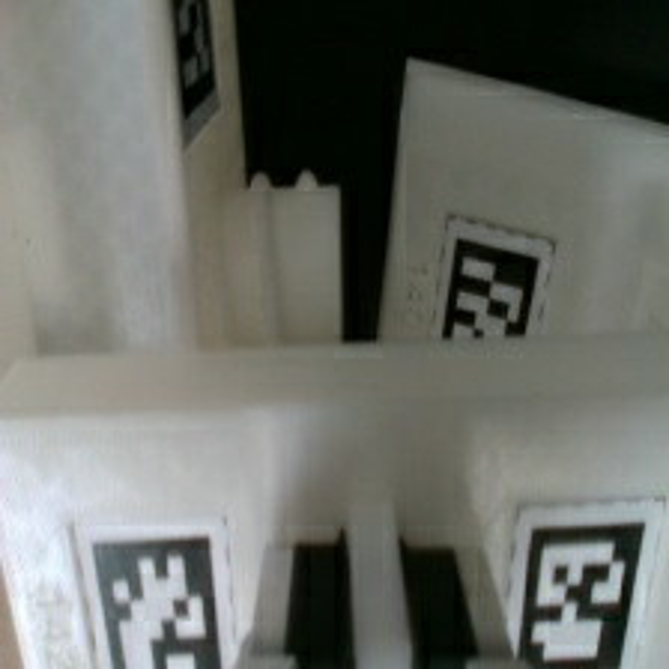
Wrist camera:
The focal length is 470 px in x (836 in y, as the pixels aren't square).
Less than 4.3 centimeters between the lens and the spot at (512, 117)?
no

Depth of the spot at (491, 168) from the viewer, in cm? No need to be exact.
about 11 centimeters

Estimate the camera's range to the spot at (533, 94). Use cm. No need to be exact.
about 11 centimeters

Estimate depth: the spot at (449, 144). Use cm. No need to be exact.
about 11 centimeters

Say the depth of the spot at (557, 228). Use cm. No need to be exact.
about 11 centimeters

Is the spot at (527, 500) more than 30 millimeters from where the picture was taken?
yes

